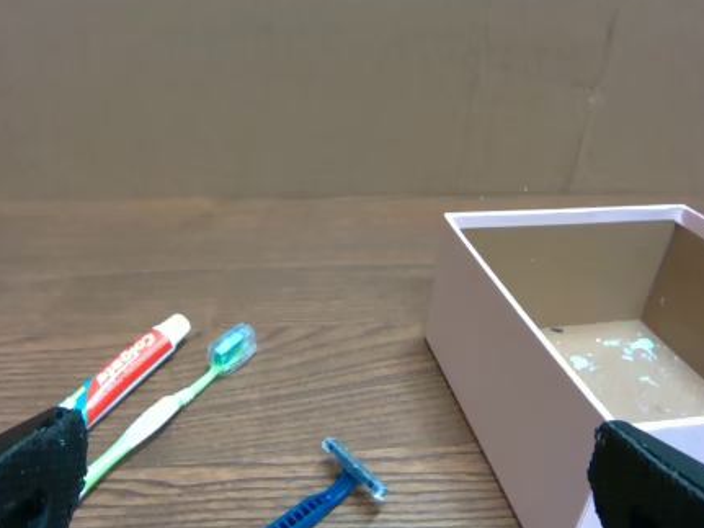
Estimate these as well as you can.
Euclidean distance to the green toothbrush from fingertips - 27 cm.
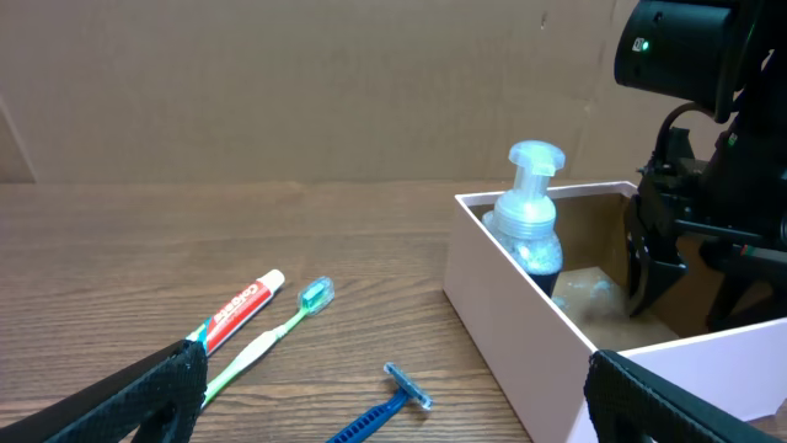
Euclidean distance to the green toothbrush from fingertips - 27 cm.
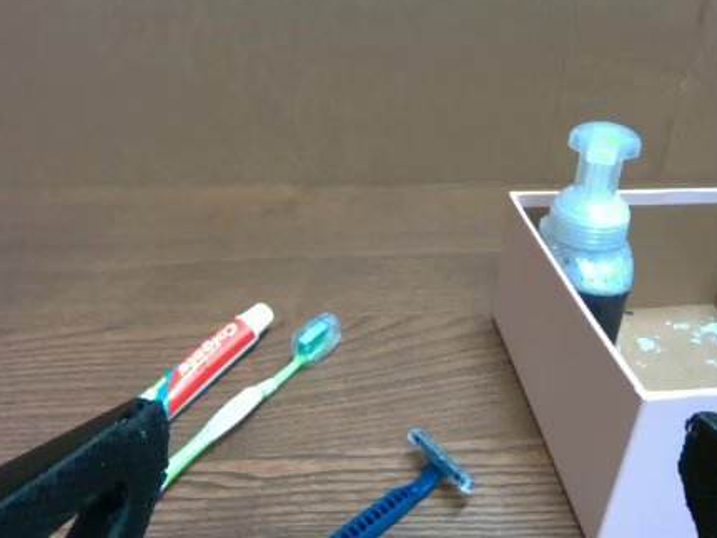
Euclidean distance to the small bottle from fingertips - 20 cm.
